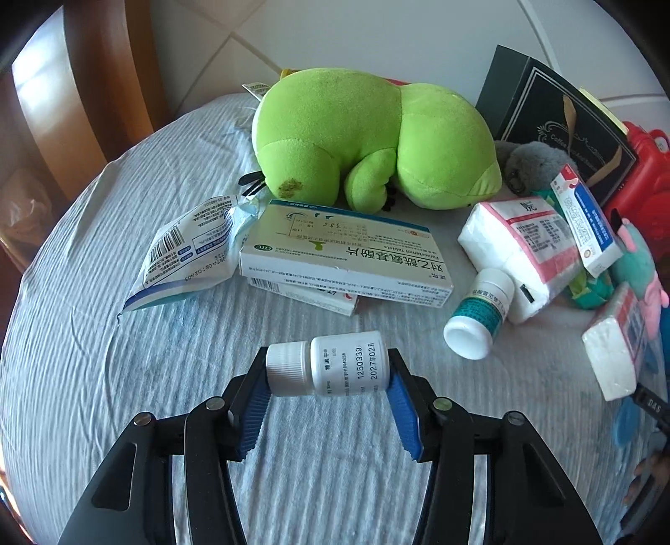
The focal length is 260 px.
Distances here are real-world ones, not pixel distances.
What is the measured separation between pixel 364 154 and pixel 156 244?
149 mm

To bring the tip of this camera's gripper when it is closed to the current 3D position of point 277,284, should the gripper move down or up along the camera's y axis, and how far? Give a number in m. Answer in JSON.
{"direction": "up", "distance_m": 0.036}

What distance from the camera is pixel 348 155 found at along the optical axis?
16.5 centimetres

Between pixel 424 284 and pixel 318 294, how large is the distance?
6.3cm

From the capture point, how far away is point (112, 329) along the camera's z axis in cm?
14.3

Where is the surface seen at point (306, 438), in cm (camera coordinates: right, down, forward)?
(-1.4, 8.5, 12.7)

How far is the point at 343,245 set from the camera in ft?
0.489

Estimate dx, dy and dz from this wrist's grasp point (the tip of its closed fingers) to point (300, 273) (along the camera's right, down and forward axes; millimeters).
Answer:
(-16, -42, 7)

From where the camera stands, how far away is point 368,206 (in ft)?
0.612

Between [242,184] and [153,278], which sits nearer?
[153,278]

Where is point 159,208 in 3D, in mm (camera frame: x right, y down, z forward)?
(-165, -75, 202)

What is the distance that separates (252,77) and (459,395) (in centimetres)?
52.5

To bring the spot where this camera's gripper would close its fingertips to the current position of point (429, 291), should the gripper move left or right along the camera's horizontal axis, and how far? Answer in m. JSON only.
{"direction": "right", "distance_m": 0.057}

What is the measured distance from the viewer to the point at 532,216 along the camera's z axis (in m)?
0.157

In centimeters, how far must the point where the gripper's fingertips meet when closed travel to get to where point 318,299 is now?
3.9

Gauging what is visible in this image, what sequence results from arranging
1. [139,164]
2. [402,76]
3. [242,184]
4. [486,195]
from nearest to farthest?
[486,195] → [242,184] → [139,164] → [402,76]

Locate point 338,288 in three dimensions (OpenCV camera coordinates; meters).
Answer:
(0.004, 0.001, 0.143)

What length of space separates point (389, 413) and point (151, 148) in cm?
41.1

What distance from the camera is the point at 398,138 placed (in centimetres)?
15.7

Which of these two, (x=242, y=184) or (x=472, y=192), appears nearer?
(x=472, y=192)

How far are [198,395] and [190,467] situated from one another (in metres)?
0.098

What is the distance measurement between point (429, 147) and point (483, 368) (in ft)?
0.513

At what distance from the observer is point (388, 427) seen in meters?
0.132

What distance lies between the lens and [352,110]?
147 mm

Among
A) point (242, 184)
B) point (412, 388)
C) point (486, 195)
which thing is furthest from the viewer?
point (242, 184)

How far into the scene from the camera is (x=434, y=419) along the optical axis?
0.070 m

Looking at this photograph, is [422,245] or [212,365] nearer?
[212,365]
